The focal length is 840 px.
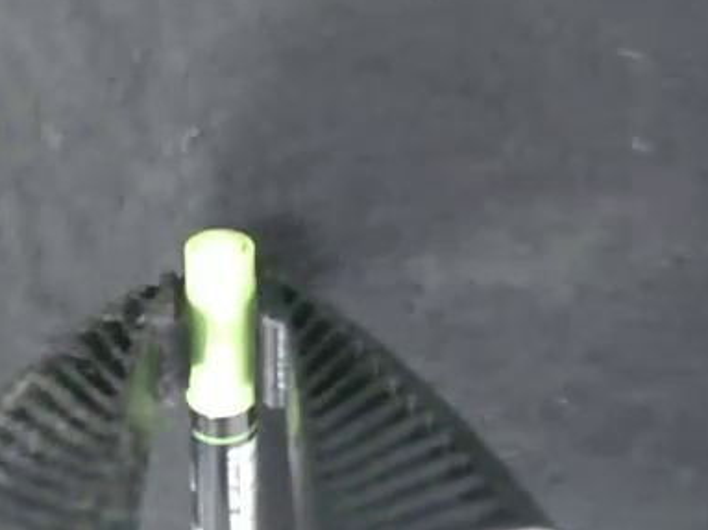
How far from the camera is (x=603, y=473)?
0.154m

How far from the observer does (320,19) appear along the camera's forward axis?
0.108 meters

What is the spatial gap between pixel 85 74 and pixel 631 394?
9.9 cm

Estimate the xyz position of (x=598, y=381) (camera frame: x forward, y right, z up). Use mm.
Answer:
(142, 39, -18)

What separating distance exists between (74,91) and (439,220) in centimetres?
5.6

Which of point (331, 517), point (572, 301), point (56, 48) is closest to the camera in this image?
point (331, 517)

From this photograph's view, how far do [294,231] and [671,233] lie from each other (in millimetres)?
54

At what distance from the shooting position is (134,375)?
103mm

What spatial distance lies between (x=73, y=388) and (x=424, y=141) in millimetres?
57

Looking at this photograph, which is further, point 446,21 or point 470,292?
point 470,292

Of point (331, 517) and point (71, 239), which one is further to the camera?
point (71, 239)

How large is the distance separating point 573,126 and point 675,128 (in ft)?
0.043

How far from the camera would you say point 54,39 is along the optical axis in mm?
108

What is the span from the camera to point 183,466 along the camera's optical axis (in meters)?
0.153

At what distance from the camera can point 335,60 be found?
4.36 inches

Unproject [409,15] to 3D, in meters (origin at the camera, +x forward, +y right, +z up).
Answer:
(0.108, 0.007, 0.032)

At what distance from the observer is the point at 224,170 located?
0.120 meters

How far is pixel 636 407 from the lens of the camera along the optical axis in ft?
0.477

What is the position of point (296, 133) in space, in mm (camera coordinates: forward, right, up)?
(117, -8, 18)

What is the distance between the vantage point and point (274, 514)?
0.504ft

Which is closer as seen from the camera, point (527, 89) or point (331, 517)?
point (331, 517)

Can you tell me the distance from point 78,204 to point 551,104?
0.069 meters

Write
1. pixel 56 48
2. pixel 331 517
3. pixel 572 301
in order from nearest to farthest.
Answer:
1. pixel 331 517
2. pixel 56 48
3. pixel 572 301
